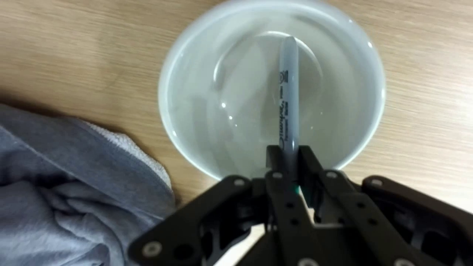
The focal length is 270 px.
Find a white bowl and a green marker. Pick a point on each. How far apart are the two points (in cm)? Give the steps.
White bowl: pixel (343, 96), depth ≈ 17.5 cm
Green marker: pixel (289, 96), depth ≈ 16.3 cm
Offset in the image plane ≈ 3.7 cm
Depth offset = 17.5 - 16.3 = 1.2 cm
Straight-line distance = √(offset in the image plane² + depth offset²) = √(3.7² + 1.2²) = 3.9 cm
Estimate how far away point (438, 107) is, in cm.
21.7
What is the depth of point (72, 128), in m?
0.230
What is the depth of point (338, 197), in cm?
10.4
